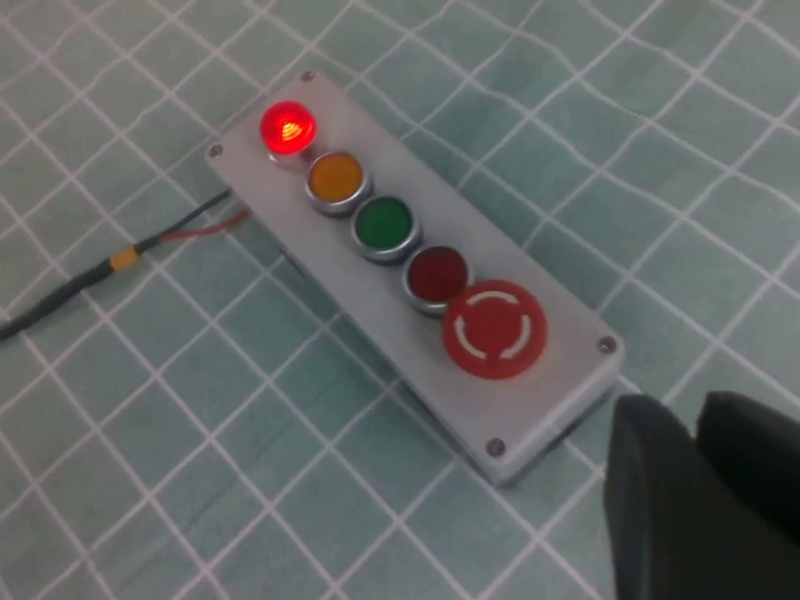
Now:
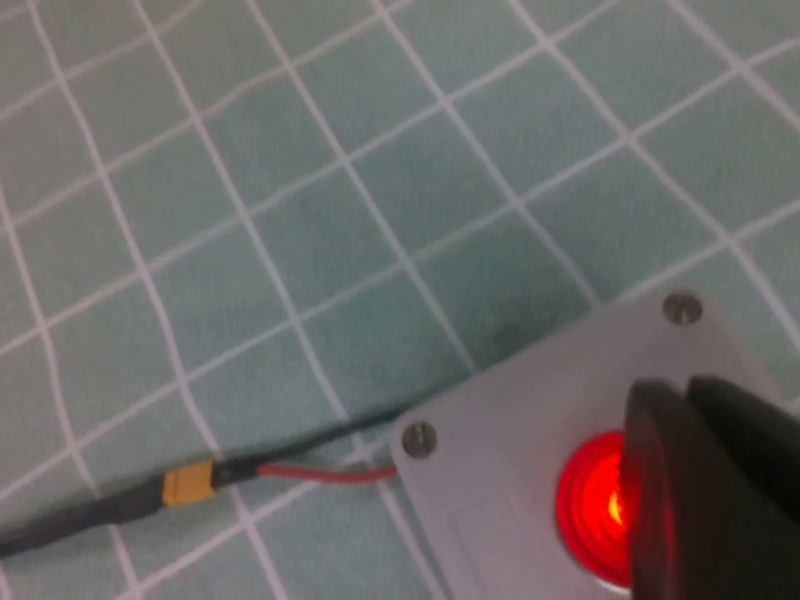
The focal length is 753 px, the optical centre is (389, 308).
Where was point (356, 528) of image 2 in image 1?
[215, 251]
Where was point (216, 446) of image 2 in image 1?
[133, 240]
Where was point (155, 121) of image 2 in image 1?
[60, 101]
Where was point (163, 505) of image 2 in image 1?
[111, 270]
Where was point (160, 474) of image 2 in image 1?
[106, 259]
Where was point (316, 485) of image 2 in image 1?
[193, 240]
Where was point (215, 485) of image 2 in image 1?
[138, 253]
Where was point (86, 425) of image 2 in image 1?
[58, 251]
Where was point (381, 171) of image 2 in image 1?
[194, 92]
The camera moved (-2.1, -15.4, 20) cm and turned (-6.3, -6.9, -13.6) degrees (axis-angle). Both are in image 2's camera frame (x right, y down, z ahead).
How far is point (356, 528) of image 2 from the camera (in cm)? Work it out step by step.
Same point in image 1: (215, 251)
Lens distortion: small
With the camera's turn undone = (215, 251) rotated by (6.3, 6.9, 13.6) degrees = (333, 140)
Disparity in y = 140 - 528 = -388 px
Pixels from centre = 140 - 308 = -168 px
Depth = (focal length * move down - pixels from centre * move ahead) / disparity = (753 * (-15.4) - (-168) * 20) / (-388) = (-11596.2 - (-3360)) / (-388) = -8236.2 / (-388) = 21.2 cm
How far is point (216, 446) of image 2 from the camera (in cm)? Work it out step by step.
Same point in image 1: (133, 240)
Lens distortion: small
With the camera's turn undone = (133, 240) rotated by (6.3, 6.9, 13.6) degrees = (258, 112)
Disparity in y = 112 - 446 = -334 px
Pixels from centre = 112 - 308 = -196 px
Depth = (focal length * move down - pixels from centre * move ahead) / disparity = (753 * (-15.4) - (-196) * 20) / (-334) = (-11596.2 - (-3920)) / (-334) = -7676.2 / (-334) = 23.0 cm
